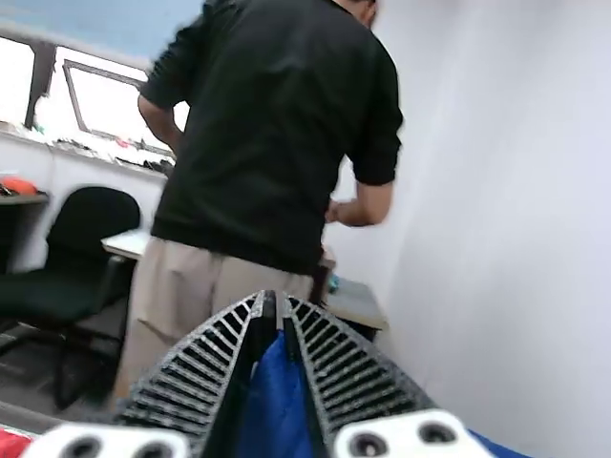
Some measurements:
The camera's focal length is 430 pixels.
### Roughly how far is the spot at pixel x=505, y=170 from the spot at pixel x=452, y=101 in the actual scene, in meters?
0.375 meters

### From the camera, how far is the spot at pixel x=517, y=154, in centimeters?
102.2 centimeters

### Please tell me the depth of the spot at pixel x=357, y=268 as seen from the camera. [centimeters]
171.8 centimeters

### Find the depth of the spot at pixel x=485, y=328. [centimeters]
103.9 centimeters

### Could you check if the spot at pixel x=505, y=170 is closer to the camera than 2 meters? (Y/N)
Y

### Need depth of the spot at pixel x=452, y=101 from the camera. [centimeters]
133.8 centimeters

